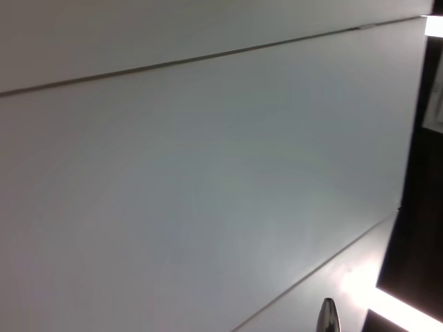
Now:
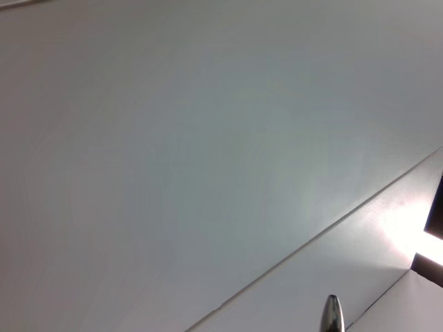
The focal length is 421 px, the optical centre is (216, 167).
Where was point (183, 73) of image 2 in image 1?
[146, 156]
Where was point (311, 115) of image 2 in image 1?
[264, 191]
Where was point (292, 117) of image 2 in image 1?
[247, 193]
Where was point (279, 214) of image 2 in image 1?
[232, 284]
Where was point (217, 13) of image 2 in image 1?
[180, 104]
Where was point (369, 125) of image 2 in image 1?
[318, 199]
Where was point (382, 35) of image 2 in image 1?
[330, 121]
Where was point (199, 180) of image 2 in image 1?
[155, 253]
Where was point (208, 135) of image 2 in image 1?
[166, 211]
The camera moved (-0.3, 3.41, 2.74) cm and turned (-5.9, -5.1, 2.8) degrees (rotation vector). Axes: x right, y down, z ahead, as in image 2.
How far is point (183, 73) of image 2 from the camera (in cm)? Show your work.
Same point in image 1: (146, 156)
Lens distortion: small
Without the rotation = (146, 156) rotated by (5.9, 5.1, -2.8) degrees = (182, 115)
Disparity in y = 115 − 73 = 42 px
Pixels from centre = 115 − 167 = -52 px
Depth = (focal length × move down − pixels from centre × move ahead) ÷ disparity = (421 × 3.41 − (-52) × 2.74) ÷ 42 = (1435.61 − (-142.48)) ÷ 42 = 1578.09 ÷ 42 = 37.6 cm
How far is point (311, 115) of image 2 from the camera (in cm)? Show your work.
Same point in image 1: (264, 191)
Lens distortion: small
Without the rotation = (264, 191) rotated by (5.9, 5.1, -2.8) degrees = (303, 144)
Disparity in y = 144 − 115 = 29 px
Pixels from centre = 144 − 167 = -23 px
Depth = (focal length × move down − pixels from centre × move ahead) ÷ disparity = (421 × 3.41 − (-23) × 2.74) ÷ 29 = (1435.61 − (-63.02)) ÷ 29 = 1498.63 ÷ 29 = 51.7 cm
